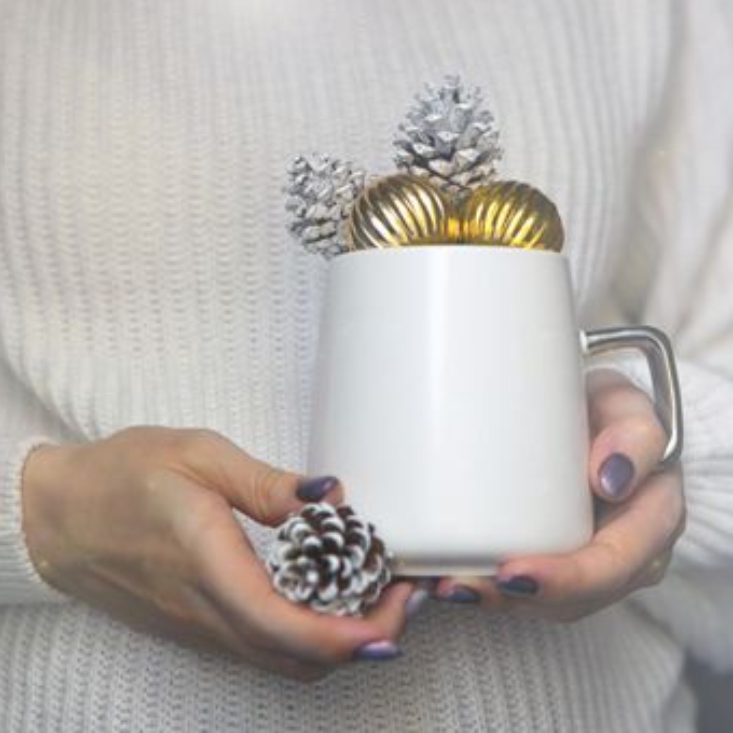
Input: length the ribbed gold ornament at column 399, row 214 please
Answer in millimetres.
Output: 35
Input: What's the minimum gripper opening that fits around the white pine cone at column 449, row 139 (millimetres)?
Output: 37
Input: Do you know how wide the white ceramic mug is (millimetres)?
Output: 113
